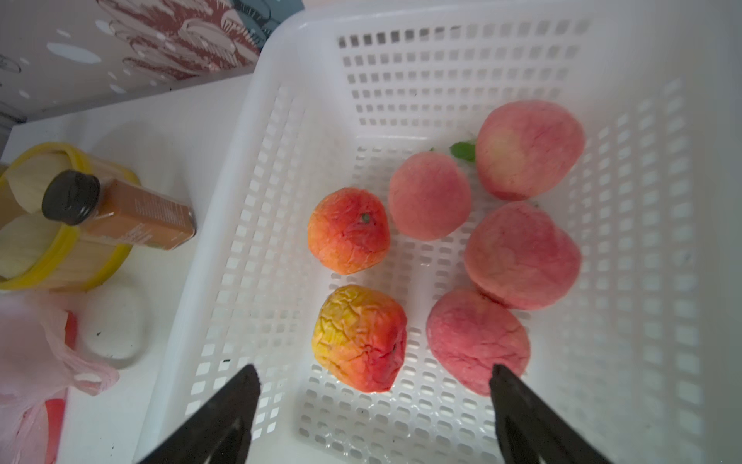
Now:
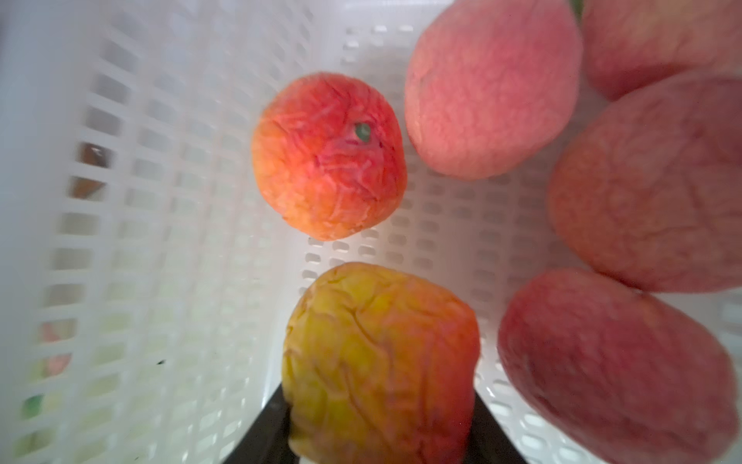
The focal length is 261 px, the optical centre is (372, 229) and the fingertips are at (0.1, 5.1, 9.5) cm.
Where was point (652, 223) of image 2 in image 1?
[490, 269]
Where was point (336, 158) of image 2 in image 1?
[352, 232]
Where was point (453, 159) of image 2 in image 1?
[411, 231]
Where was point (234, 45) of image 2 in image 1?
[299, 169]
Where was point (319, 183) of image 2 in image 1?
[343, 244]
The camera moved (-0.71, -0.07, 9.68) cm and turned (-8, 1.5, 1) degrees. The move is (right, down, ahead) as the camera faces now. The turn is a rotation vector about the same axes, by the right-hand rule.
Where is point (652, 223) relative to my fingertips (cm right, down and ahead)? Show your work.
Same point in image 1: (490, 269)
Lens distortion: small
With the camera's turn undone = (490, 269) rotated by (8, -1.5, -1) degrees = (481, 230)
Parallax in x = 481 - 652 = -171 px
Pixels from centre = 481 - 372 = 109 px
Depth = (focal length * move right - pixels from centre * move ahead) / parallax = (261 * (-0.71) - 109 * 9.68) / (-171) = (-185.31 - 1055.12) / (-171) = -1240.43 / (-171) = 7.3 cm
Right of the camera = (x - centre x) * depth / focal length = (652 - 372) * 7.3 / 261 = 7.8 cm
Down from the camera = (y - centre y) * depth / focal length = (223 - 229) * 7.3 / 261 = -0.2 cm
From the fingertips = (right, down, depth) - fingertips = (7.8, -0.2, 7.3) - (0.1, 5.1, 9.5) = (7.7, -5.3, -2.2) cm
Between the fingers? no
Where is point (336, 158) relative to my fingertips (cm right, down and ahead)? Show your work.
Same point in image 1: (352, 232)
Lens distortion: small, but non-square pixels can throw off triangulation
Depth by eye ≈ 9.2 cm
Right of the camera ≈ -1.3 cm
Down from the camera ≈ -2.3 cm
From the fingertips = (right, down, depth) - fingertips = (-1.3, -2.3, 9.2) - (0.1, 5.1, 9.5) = (-1.4, -7.4, -0.3) cm
Between the fingers? no
